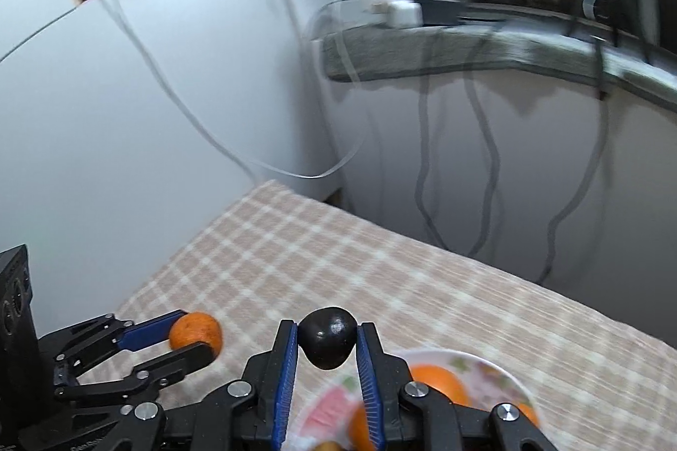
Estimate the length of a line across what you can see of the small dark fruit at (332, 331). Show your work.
Real size ≈ 2.6 cm
Opposite edges: (306, 356), (351, 315)
Size in pixels = sqrt((351 - 306)^2 + (356 - 315)^2) = 61 px
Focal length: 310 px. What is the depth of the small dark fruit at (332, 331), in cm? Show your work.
Distance = focal length * real size / size in pixels = 310 * 2.6 / 61 = 13.2 cm
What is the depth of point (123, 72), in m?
0.29
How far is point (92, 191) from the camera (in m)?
0.33
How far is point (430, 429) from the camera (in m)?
0.06
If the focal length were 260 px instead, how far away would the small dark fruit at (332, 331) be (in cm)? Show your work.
Distance = focal length * real size / size in pixels = 260 * 2.6 / 61 = 11.1 cm
